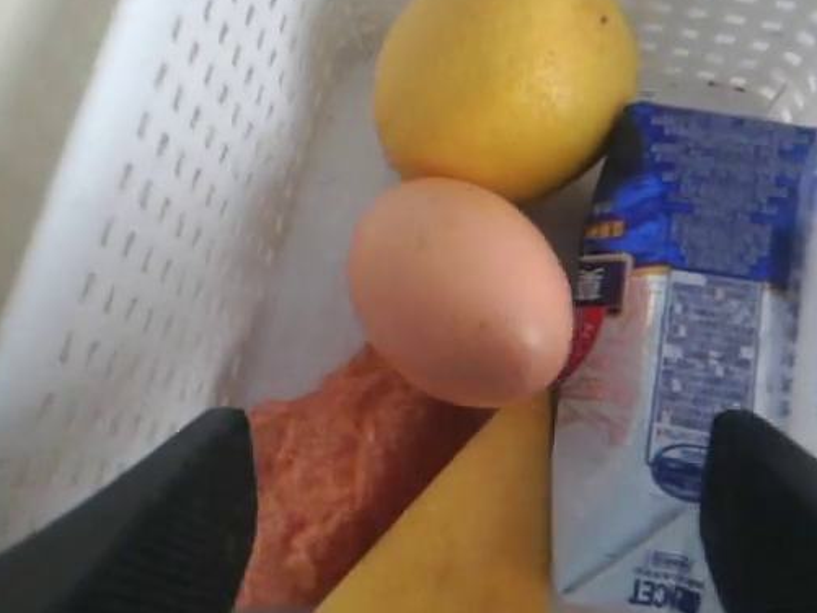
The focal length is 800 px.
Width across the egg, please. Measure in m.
0.053
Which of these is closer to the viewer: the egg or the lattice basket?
lattice basket
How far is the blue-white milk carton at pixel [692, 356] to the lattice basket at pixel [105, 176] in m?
0.112
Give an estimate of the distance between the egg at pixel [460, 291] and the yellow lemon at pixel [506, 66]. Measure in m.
0.049
